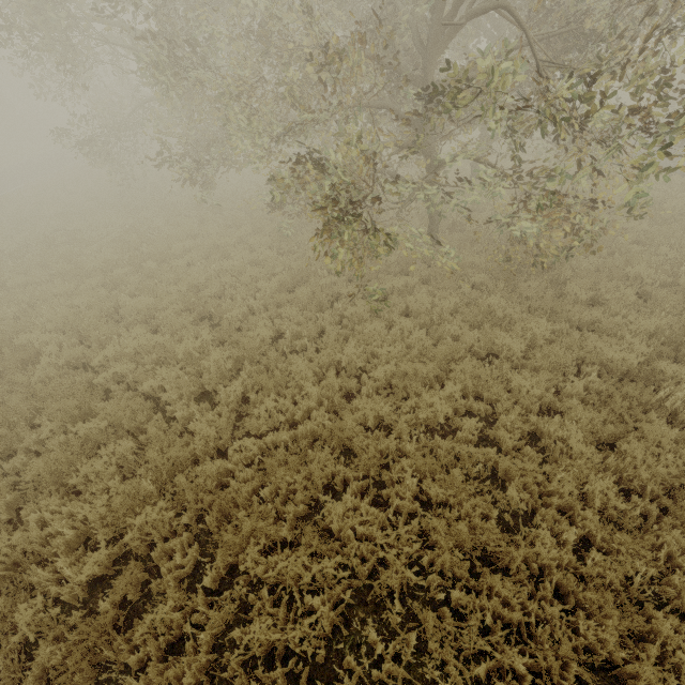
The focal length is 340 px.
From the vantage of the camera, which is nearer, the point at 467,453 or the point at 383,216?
the point at 467,453

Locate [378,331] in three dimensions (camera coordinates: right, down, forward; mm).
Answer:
(789, -247, 7535)

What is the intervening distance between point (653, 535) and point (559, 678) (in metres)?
2.03

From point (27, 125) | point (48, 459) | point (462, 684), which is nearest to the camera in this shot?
point (462, 684)

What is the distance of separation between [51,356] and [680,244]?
16164 mm

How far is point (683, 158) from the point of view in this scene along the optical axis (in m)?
4.88

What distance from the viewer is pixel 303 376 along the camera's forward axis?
21.5 feet

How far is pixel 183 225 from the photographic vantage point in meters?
13.8

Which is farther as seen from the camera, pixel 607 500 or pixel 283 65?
pixel 283 65

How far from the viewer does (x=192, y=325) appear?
8.55 meters

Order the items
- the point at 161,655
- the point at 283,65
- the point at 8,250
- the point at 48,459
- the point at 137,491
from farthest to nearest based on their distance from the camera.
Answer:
the point at 8,250 > the point at 283,65 > the point at 48,459 > the point at 137,491 > the point at 161,655

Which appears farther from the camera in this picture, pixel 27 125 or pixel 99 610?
pixel 27 125

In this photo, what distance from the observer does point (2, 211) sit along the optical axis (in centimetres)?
1789

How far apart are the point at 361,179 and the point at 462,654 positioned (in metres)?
6.69

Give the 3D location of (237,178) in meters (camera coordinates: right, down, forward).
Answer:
(-5.84, -9.11, 18.98)

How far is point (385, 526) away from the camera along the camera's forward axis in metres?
4.79

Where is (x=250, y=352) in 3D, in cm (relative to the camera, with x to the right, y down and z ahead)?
(-200, 22, 748)

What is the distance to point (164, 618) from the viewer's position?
3.98 m

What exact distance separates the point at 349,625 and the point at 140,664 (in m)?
2.41

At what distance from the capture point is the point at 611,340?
6641 millimetres

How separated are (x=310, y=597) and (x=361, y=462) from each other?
1735 mm

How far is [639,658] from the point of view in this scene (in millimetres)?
3551

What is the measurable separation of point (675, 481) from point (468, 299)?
4851mm
